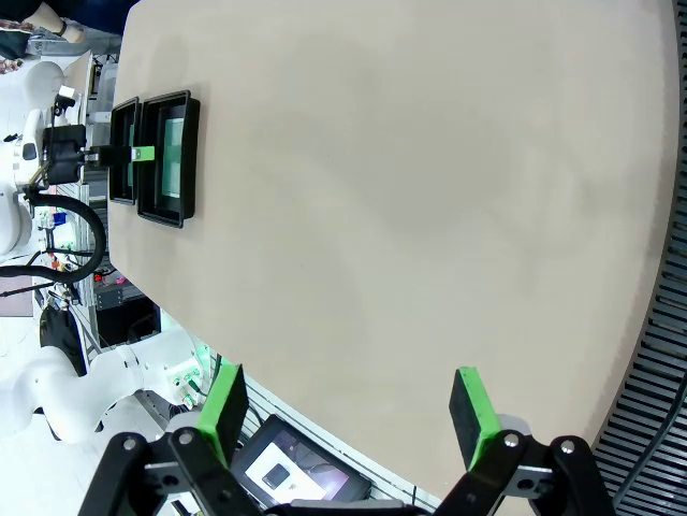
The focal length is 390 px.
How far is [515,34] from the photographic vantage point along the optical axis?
22.8 cm

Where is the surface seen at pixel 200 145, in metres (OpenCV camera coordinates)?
(-0.196, -0.168, 0.484)

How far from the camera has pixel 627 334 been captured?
0.217 m

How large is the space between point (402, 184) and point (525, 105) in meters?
0.121

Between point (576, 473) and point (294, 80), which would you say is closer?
point (576, 473)

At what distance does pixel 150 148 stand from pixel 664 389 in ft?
2.190

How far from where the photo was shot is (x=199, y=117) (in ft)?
1.565

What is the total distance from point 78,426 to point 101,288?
1.322m

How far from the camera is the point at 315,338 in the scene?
406 mm

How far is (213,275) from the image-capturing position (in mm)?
508

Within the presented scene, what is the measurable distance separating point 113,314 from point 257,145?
2.504 meters

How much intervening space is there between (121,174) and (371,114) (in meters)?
0.576

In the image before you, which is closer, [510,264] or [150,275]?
[510,264]

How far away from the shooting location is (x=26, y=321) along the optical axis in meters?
2.213

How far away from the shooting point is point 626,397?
205mm

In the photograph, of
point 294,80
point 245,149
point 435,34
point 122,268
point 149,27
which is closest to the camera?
point 435,34

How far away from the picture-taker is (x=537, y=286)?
257mm

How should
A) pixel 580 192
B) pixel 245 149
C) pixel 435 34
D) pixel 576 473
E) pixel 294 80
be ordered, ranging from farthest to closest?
1. pixel 245 149
2. pixel 294 80
3. pixel 435 34
4. pixel 580 192
5. pixel 576 473

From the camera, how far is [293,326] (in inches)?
16.66

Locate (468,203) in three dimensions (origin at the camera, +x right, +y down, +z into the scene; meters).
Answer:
(0.096, -0.049, 0.280)

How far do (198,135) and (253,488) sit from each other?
0.593 m

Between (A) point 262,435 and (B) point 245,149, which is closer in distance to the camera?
(B) point 245,149

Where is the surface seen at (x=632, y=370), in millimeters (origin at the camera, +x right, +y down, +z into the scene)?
(197, 69, 201)
